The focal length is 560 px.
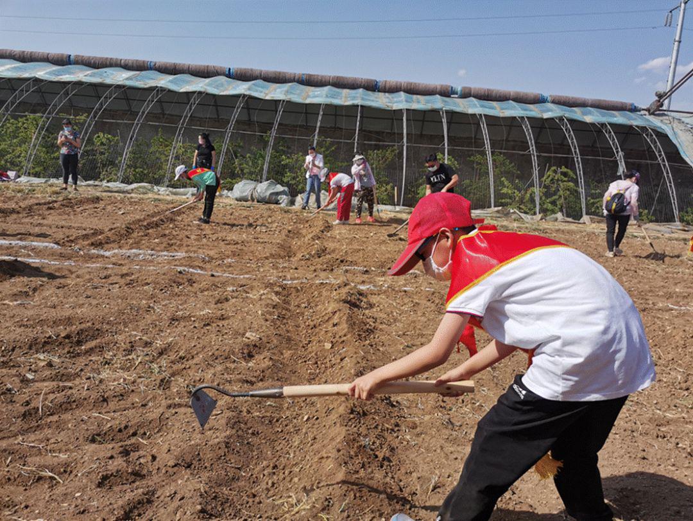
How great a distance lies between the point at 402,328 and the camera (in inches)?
209

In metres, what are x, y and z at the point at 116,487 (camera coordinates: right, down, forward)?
(-1.12, 1.10, 2.72)

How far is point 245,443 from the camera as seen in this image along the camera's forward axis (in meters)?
3.17

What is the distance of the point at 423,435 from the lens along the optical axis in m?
3.38

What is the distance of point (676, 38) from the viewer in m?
24.2

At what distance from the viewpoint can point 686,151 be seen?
63.1 feet

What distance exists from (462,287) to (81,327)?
371 cm

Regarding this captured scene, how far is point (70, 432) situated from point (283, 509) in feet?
4.59

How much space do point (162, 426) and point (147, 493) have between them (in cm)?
64

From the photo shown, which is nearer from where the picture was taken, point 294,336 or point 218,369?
point 218,369

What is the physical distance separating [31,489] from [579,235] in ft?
44.7

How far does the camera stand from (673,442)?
3.40 metres

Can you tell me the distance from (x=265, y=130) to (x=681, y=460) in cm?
2137

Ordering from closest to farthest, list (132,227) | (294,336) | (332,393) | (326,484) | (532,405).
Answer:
(532,405) → (332,393) → (326,484) → (294,336) → (132,227)

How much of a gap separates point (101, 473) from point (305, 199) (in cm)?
1318

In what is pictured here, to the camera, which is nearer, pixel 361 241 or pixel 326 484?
pixel 326 484

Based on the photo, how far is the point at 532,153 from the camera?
62.8ft

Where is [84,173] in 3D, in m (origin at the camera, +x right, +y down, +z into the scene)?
(-9.45, -3.14, 20.14)

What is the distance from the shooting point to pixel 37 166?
19.3 metres

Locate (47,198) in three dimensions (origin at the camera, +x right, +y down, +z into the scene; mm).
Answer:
(-6801, -1417, 12727)

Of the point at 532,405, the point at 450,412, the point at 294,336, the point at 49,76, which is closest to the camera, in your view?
the point at 532,405

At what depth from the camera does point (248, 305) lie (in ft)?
17.9
